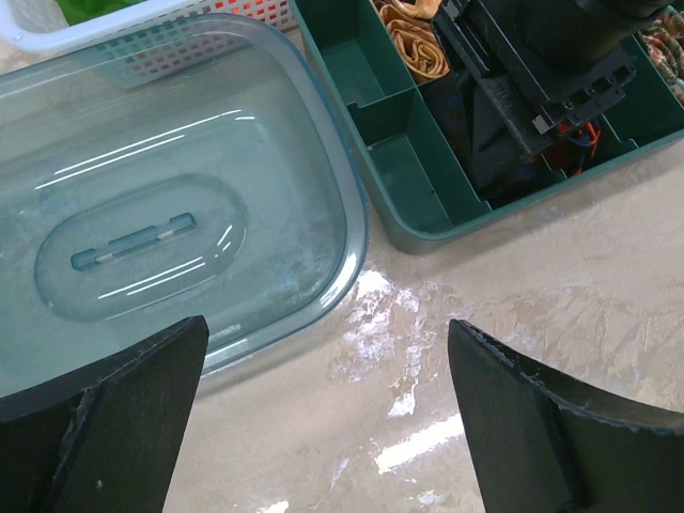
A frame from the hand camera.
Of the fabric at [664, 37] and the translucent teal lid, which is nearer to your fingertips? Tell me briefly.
Should be the translucent teal lid.
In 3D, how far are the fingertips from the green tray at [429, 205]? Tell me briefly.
Something like 237 millimeters.
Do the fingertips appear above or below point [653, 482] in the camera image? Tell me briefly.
In the camera image, the fingertips are above point [653, 482].
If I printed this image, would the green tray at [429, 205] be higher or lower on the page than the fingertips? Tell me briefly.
The green tray at [429, 205] is higher in the image.
